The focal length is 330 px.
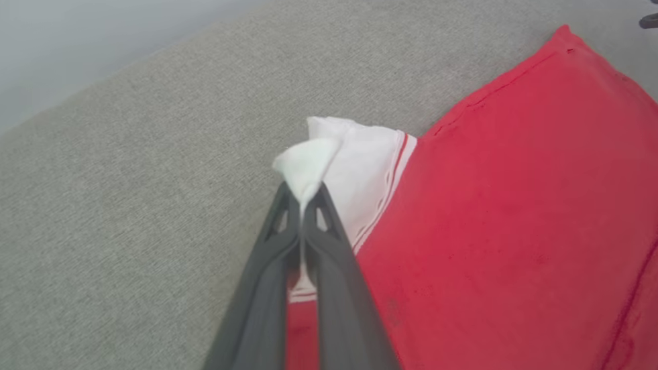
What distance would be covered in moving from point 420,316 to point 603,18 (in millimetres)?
419

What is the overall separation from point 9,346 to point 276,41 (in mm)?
307

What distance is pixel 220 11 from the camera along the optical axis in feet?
1.61

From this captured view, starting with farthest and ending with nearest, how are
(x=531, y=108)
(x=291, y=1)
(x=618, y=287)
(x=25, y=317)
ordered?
(x=291, y=1)
(x=531, y=108)
(x=618, y=287)
(x=25, y=317)

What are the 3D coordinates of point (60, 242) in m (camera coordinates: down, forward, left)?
(0.040, 0.219, 0.185)

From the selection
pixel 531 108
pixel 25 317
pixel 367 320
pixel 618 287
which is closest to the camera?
pixel 367 320

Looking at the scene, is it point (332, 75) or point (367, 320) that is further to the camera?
point (332, 75)

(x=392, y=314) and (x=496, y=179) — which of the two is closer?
(x=392, y=314)

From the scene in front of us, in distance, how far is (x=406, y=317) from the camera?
218mm

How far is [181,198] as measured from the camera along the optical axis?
0.776 ft

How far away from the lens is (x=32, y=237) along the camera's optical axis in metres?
0.22

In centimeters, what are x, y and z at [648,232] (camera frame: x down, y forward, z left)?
(3.9, 26.6, -26.0)

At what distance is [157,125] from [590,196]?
361 millimetres

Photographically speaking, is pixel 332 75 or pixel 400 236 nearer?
pixel 400 236

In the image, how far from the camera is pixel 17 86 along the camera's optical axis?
380mm

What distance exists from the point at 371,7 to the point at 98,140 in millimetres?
291

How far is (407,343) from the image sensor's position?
21.1cm

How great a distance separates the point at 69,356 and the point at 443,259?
0.25 m

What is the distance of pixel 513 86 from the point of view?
0.997 ft

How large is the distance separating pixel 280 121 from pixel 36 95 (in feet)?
1.24

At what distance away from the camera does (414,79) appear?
0.30 meters

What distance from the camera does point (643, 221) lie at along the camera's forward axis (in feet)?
0.89

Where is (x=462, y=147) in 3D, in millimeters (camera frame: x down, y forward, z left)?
(-32, 274, -111)
